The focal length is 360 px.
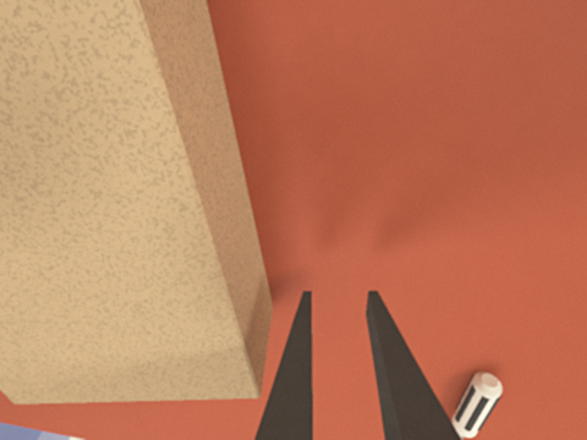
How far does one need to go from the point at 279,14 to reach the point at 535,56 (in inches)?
3.01

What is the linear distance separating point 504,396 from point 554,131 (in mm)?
158

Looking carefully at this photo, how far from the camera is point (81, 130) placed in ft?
0.253

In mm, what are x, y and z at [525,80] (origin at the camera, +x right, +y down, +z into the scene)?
(71, -43, 107)

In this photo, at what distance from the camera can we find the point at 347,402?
21.1 cm

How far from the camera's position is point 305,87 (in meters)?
0.113

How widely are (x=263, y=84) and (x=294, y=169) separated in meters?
0.031

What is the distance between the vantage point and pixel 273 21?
10.3 cm

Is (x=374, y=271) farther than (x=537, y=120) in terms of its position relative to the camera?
Yes

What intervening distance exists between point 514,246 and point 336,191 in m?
0.077

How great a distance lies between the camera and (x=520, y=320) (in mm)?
165

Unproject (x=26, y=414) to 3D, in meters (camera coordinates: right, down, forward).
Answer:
(-0.174, 0.127, 0.238)

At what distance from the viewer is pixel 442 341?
176 mm

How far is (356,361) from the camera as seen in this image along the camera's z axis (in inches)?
7.42

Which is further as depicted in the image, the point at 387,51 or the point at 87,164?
the point at 387,51

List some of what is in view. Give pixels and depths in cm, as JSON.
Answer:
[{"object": "screwdriver", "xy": [476, 403], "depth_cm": 18.3}, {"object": "box", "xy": [84, 201], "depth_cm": 8.7}]

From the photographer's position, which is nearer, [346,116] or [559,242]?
[346,116]

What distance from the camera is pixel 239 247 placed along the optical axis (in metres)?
0.117
